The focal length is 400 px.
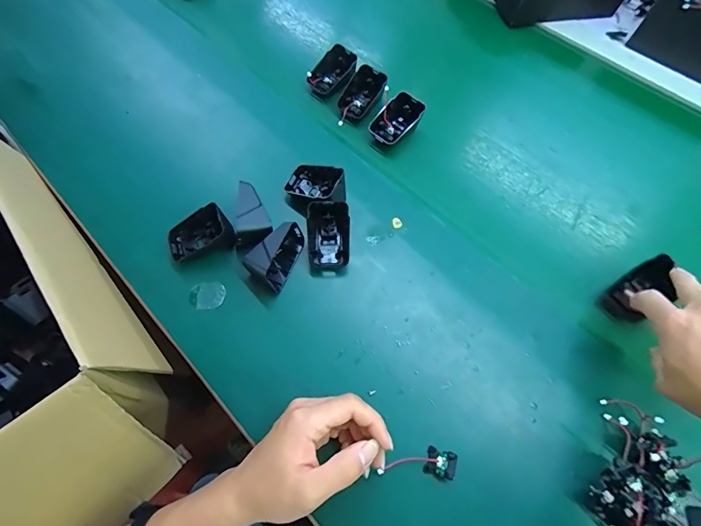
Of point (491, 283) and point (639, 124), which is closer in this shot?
point (491, 283)

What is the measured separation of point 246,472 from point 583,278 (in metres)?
0.386

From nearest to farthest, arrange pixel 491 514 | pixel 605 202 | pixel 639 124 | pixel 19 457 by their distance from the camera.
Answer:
pixel 19 457, pixel 491 514, pixel 605 202, pixel 639 124

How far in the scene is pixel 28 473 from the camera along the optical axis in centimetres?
31.2

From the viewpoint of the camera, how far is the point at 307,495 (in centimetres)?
29.2

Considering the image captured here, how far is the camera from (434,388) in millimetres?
385

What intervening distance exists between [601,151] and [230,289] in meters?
0.795

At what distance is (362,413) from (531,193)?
335 mm

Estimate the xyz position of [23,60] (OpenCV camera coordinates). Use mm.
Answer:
(-964, -596, 1083)

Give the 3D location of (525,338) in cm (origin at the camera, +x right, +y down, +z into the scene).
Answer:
(17.1, 7.3, 40.9)

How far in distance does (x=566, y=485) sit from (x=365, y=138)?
0.421 metres

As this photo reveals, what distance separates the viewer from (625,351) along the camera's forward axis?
1.364 feet

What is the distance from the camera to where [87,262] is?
25.26 inches

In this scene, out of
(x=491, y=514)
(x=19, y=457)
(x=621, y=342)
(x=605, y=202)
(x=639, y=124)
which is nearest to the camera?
(x=19, y=457)

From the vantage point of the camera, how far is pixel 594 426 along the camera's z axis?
37.4 centimetres

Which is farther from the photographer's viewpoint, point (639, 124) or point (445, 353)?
point (639, 124)

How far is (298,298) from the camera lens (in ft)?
1.382

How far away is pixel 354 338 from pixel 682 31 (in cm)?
59.0

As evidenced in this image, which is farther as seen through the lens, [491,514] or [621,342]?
[621,342]

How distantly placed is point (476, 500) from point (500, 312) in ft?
0.552

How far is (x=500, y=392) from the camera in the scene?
0.388 meters

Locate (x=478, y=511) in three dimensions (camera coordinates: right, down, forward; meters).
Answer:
(0.105, 0.206, 0.355)

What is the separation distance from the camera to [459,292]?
1.390 ft
